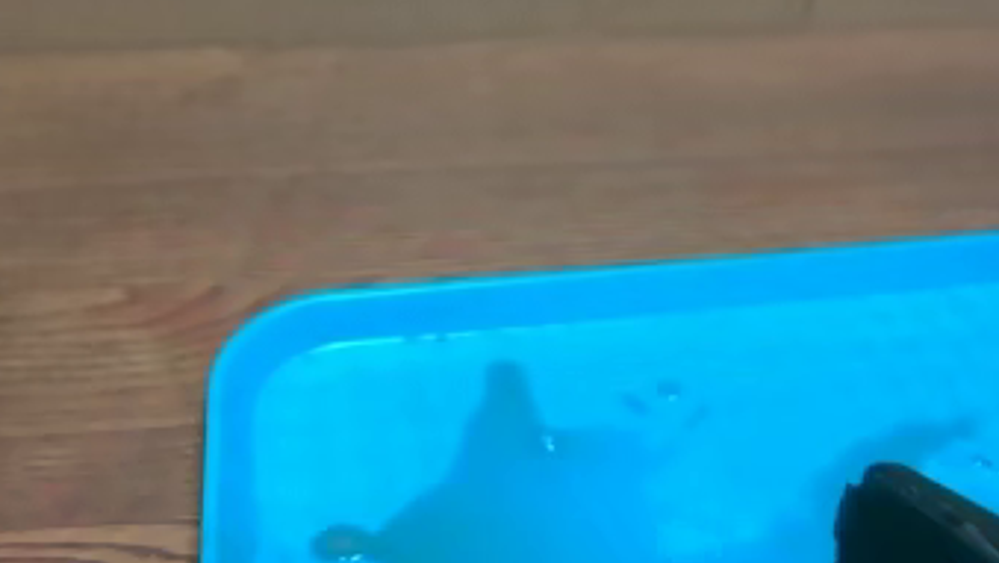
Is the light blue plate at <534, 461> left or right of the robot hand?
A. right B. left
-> A
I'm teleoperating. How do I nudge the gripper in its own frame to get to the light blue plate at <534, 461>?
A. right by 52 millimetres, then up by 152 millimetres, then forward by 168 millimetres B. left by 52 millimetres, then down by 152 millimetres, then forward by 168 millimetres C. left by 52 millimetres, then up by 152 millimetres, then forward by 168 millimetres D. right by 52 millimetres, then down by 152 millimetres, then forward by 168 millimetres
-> D
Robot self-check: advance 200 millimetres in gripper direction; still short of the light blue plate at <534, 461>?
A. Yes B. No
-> B
